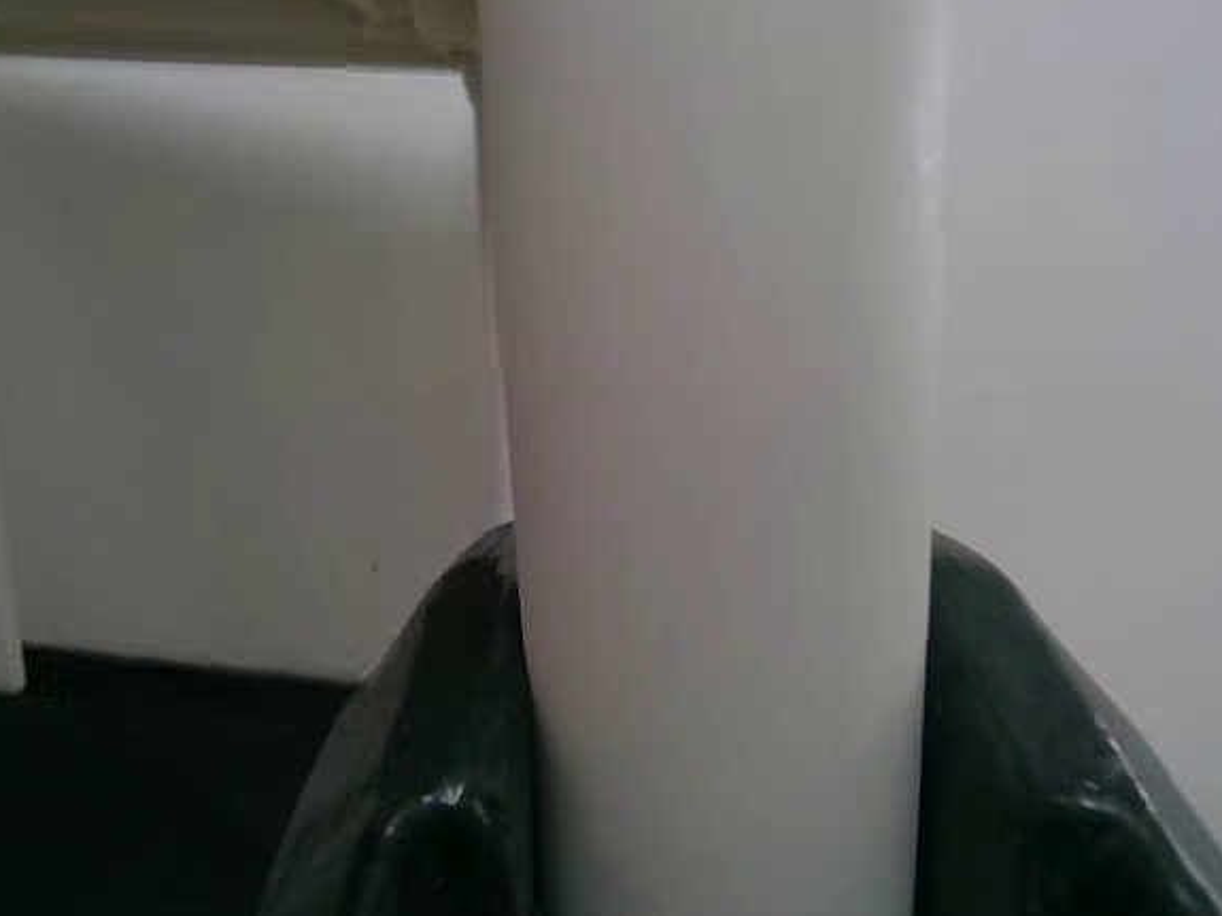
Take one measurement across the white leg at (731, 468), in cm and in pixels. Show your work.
True size ~ 3.2 cm
Endpoints: (512, 471), (925, 467)
Size in the image = sqrt((925 - 512)**2 + (471 - 467)**2) = 413 px
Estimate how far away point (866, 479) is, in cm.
6.2
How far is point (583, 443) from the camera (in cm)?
6.2
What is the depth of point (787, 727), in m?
0.06
